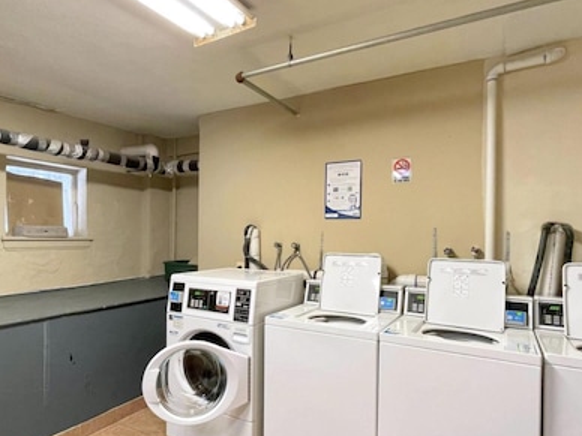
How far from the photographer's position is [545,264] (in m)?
2.31

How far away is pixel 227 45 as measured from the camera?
7.27 feet

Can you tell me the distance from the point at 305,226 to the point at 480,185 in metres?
1.21

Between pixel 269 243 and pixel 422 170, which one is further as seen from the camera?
pixel 269 243

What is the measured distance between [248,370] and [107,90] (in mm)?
2265

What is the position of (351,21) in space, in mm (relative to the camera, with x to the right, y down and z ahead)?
(290, -988, 2036)

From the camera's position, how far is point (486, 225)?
244 cm

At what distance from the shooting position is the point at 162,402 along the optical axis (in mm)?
2127

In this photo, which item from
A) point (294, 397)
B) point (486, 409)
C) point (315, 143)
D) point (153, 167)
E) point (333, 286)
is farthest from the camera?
point (153, 167)

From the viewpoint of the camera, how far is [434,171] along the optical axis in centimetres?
264

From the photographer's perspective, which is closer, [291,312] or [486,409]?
[486,409]

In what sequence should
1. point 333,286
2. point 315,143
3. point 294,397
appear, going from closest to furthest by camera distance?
point 294,397, point 333,286, point 315,143

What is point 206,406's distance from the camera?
220 cm

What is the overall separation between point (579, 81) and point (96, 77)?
115 inches

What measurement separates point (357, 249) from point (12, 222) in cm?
286

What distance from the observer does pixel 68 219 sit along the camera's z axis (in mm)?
3492

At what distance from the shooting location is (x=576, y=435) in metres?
1.56

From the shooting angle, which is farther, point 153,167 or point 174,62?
point 153,167

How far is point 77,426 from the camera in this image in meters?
2.32

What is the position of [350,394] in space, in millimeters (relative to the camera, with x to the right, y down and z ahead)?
(283, 892, 1913)

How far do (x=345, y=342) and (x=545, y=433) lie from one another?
2.76 feet

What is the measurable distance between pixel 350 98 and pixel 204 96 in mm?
1125

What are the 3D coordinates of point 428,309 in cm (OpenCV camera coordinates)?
(75, 52, 221)
